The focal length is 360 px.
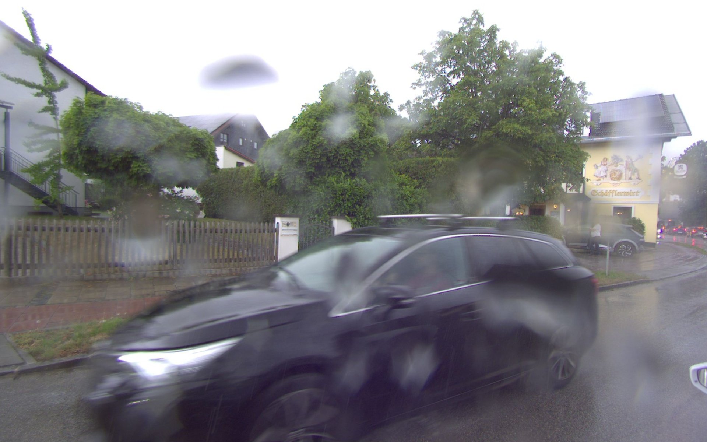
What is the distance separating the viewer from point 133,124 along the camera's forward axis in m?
9.81

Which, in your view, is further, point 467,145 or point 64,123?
point 467,145

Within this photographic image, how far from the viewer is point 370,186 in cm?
1023

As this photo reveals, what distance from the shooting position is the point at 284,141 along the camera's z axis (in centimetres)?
955

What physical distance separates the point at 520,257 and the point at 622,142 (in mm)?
25945

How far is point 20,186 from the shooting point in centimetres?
1641

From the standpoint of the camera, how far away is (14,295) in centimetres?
614

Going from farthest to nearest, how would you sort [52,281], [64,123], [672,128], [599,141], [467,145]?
[599,141]
[672,128]
[467,145]
[64,123]
[52,281]

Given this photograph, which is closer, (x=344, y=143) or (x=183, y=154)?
(x=344, y=143)

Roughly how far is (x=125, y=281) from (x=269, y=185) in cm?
484

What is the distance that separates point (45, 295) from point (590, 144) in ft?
94.9

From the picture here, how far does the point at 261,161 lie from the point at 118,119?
3853mm

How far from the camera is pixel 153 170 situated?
33.6 ft

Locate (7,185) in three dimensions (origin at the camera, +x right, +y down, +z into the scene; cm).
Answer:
(-1586, -166, 1650)

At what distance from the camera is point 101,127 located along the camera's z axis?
380 inches

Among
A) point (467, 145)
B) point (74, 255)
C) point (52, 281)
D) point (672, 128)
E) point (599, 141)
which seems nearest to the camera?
point (52, 281)

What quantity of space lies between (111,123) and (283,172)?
15.5ft

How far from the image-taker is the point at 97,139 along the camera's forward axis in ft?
31.6

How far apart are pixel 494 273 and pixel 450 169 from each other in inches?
342

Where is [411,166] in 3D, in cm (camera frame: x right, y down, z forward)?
(190, -189, 1244)

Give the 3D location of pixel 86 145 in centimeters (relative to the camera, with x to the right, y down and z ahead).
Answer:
(-740, -206, 994)

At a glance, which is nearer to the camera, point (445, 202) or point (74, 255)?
point (74, 255)

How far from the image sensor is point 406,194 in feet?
38.0
